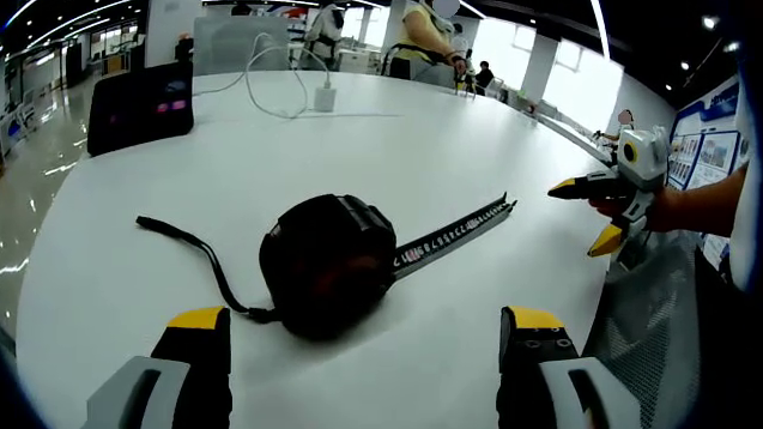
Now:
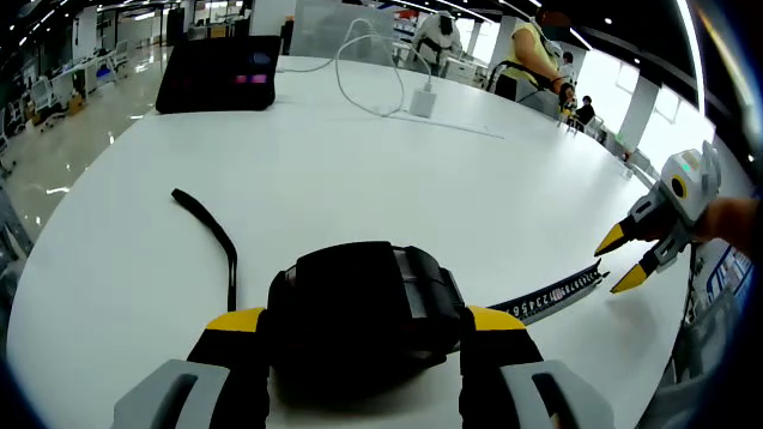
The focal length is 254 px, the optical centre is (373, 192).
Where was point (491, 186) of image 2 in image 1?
[397, 156]
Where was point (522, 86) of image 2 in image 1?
[416, 65]
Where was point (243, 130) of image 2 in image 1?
[176, 154]
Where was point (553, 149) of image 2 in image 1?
[456, 116]
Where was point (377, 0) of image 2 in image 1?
[266, 3]
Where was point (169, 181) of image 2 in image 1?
[129, 212]
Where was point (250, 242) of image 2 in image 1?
[218, 241]
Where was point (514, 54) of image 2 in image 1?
[406, 36]
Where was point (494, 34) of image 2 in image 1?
[384, 18]
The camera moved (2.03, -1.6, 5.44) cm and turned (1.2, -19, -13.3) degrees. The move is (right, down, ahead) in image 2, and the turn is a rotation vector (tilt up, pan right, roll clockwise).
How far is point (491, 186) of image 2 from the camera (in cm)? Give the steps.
In image 1: (397, 156)
Lens distortion: too large to triangulate
Estimated depth ≈ 33.3 cm
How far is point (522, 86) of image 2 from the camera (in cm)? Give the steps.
In image 1: (416, 65)
Lens distortion: too large to triangulate
Estimated depth ≈ 119.8 cm
